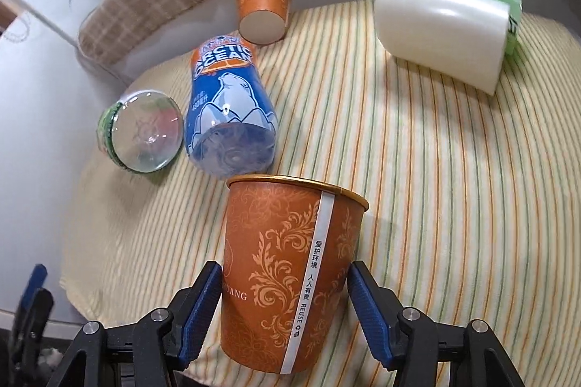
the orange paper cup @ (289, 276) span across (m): 0.054
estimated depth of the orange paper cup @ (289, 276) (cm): 9.2
